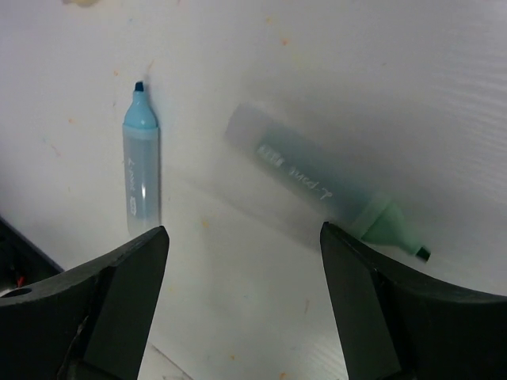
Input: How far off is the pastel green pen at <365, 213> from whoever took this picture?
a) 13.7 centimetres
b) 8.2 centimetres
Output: a
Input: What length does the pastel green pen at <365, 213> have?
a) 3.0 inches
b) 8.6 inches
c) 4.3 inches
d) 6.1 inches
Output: c
